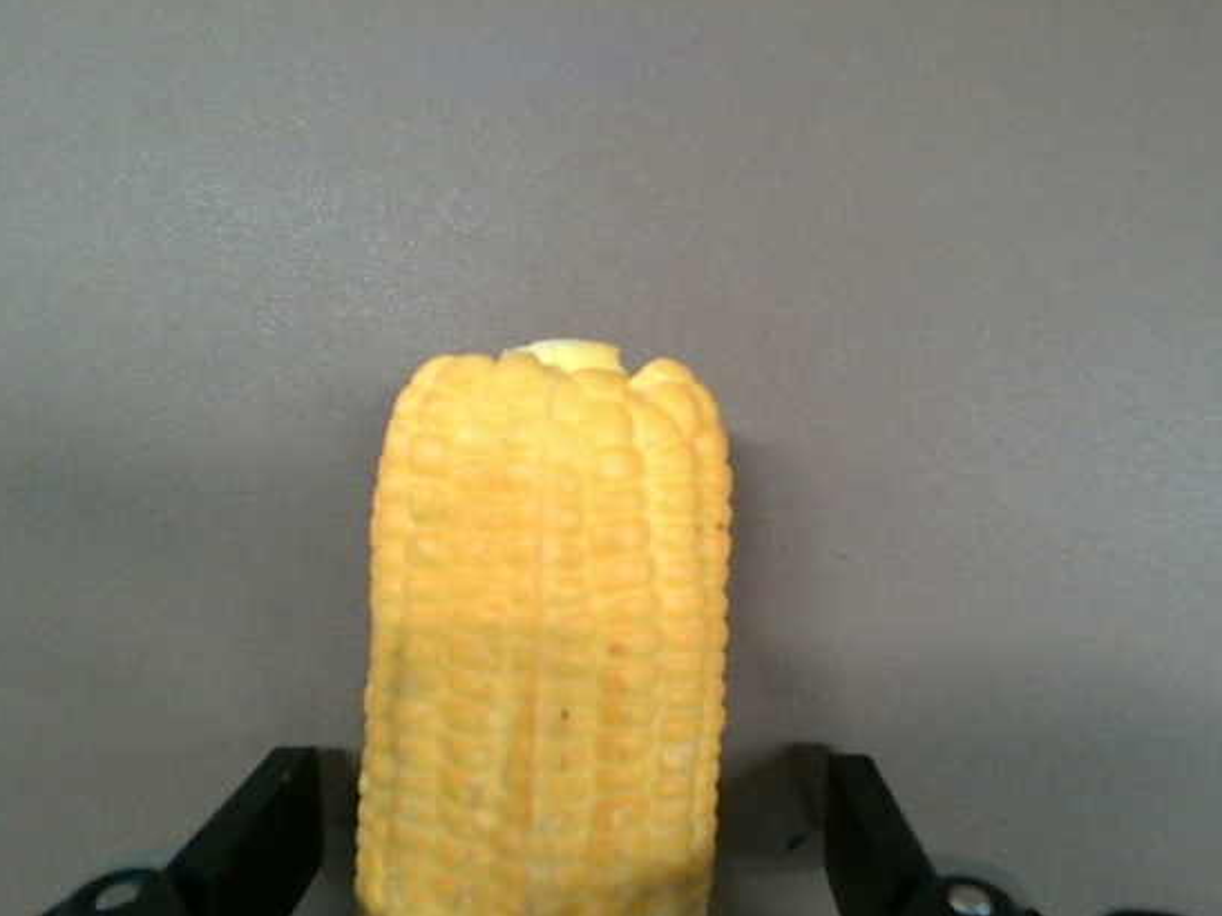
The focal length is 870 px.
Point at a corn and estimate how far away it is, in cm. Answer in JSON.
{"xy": [550, 535], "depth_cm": 10.5}
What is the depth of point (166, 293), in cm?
15.4
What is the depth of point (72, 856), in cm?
15.2
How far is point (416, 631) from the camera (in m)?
0.109
